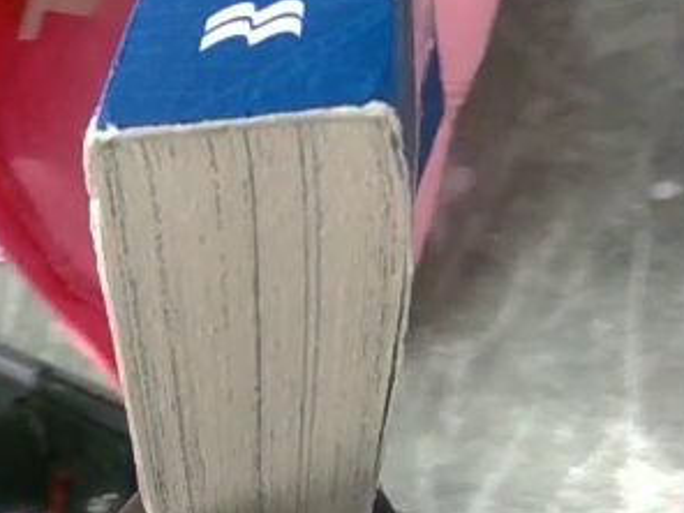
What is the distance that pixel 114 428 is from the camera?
1.702ft

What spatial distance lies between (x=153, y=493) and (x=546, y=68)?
0.27 meters

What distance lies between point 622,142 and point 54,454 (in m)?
0.37

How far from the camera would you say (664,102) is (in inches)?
12.16

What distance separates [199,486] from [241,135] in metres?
0.04

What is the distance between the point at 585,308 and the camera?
328 mm

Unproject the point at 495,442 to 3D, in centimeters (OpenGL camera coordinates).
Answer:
(5.4, -6.6, -35.4)

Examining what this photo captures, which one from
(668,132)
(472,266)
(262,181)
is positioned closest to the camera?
(262,181)

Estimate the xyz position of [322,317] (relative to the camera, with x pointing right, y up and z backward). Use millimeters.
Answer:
(-2, -5, -87)

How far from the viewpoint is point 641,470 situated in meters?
0.31

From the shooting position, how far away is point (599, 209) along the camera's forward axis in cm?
32.5

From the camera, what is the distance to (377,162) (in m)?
0.08

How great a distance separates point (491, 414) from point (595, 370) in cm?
4.5

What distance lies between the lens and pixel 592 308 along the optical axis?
1.071ft

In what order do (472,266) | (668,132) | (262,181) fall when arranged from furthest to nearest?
(472,266) → (668,132) → (262,181)

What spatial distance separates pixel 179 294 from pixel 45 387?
1.685ft

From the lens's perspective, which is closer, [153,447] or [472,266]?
[153,447]

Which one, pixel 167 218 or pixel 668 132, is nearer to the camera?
pixel 167 218

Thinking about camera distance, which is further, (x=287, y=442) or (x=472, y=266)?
(x=472, y=266)

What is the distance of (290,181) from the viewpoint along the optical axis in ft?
0.26

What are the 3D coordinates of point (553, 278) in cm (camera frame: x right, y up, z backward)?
(7.0, -0.8, -33.7)

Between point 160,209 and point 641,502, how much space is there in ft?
0.89

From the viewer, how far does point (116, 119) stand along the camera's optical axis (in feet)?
0.26
